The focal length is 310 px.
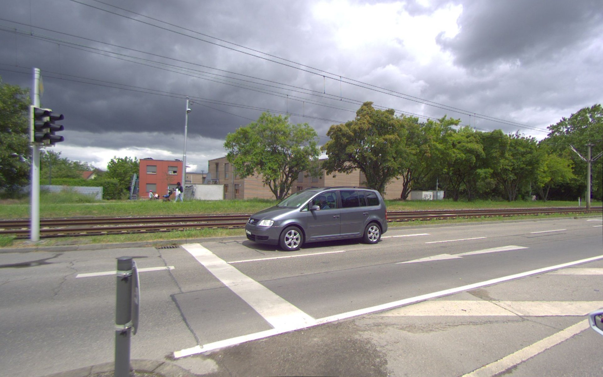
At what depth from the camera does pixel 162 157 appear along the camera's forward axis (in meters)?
51.3

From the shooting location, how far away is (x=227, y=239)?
9.30m

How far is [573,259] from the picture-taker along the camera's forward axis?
268 inches

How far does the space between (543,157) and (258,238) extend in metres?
50.8

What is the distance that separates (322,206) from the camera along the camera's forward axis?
8848 millimetres

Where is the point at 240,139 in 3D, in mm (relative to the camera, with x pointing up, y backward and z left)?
(3518, -22281, 4553)

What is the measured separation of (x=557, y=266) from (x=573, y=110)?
2919 inches

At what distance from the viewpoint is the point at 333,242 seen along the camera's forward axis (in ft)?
29.4

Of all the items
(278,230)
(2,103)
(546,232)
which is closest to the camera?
(278,230)

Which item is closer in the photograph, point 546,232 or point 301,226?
point 301,226

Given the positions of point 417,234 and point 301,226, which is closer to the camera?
point 301,226

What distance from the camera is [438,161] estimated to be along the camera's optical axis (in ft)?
101

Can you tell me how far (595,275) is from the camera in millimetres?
5591

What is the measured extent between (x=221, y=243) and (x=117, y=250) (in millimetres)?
2501

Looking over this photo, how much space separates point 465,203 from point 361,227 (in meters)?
25.2

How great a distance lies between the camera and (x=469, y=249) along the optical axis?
789 cm

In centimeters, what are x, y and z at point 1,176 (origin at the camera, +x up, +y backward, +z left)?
(88, -1963, 1923)

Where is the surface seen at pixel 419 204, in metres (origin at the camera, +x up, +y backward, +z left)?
(-1.10, -26.63, -9.95)

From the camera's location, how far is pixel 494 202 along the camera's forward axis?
106 feet

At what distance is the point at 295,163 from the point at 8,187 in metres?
20.0

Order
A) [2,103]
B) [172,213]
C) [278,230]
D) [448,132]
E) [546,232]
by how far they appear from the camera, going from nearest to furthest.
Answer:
1. [278,230]
2. [546,232]
3. [172,213]
4. [2,103]
5. [448,132]

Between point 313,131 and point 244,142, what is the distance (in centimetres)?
561

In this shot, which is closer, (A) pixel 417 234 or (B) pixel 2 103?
(A) pixel 417 234
